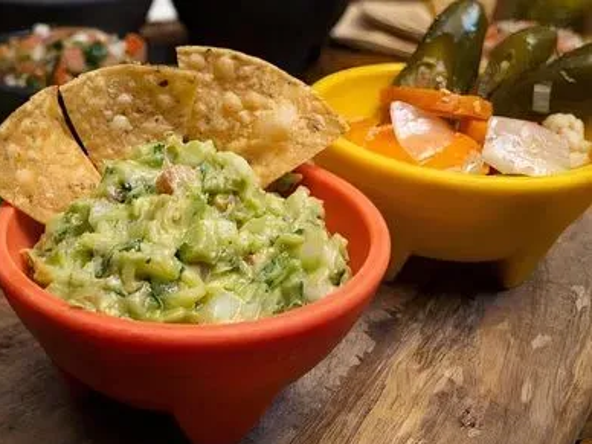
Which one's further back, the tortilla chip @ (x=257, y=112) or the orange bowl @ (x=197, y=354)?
the tortilla chip

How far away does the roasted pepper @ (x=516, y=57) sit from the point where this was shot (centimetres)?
57.8 centimetres

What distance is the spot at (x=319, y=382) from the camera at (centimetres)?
51.3 centimetres

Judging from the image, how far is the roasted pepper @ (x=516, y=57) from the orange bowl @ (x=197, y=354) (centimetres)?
22.4 centimetres

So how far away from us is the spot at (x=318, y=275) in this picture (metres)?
0.466 metres

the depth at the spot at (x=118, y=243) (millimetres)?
464 millimetres

